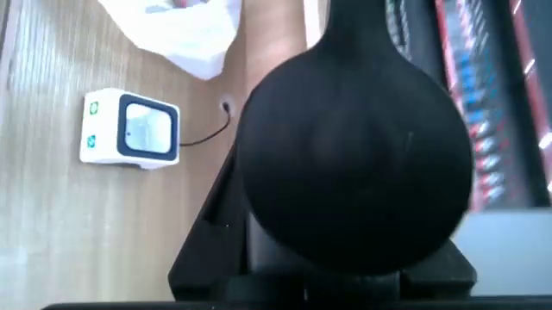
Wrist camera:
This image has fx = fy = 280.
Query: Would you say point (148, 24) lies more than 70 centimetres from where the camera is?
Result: No.
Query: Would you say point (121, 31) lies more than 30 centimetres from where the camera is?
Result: Yes.
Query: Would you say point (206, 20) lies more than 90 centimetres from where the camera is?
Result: No.
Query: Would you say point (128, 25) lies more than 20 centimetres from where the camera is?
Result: Yes.
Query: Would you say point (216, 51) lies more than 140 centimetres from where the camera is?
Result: No.
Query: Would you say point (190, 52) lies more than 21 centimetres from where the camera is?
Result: Yes.
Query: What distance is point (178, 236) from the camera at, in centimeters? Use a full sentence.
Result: The picture puts point (178, 236) at a depth of 46.2 centimetres.
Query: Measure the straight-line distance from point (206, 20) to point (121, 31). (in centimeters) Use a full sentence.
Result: The distance separating point (206, 20) and point (121, 31) is roughly 14.3 centimetres.
